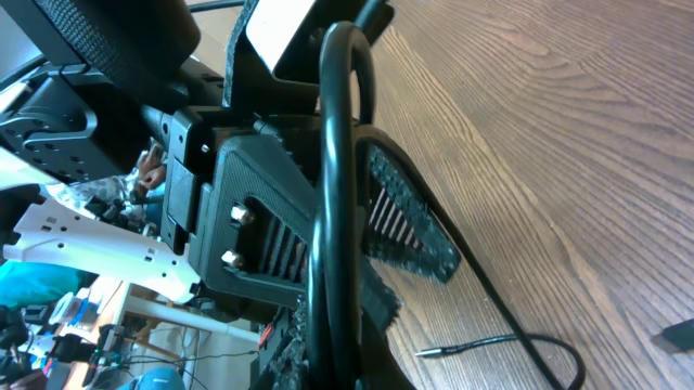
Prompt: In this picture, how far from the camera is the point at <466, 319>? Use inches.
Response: Maybe 13.8 in.

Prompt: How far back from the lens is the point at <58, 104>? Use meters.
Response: The depth is 0.187 m.

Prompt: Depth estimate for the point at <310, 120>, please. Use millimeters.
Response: Looks like 163 mm.

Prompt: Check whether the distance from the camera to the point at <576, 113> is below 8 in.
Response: no

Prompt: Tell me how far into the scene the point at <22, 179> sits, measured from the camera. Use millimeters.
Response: That's 247 mm.

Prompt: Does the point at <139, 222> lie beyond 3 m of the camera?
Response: no

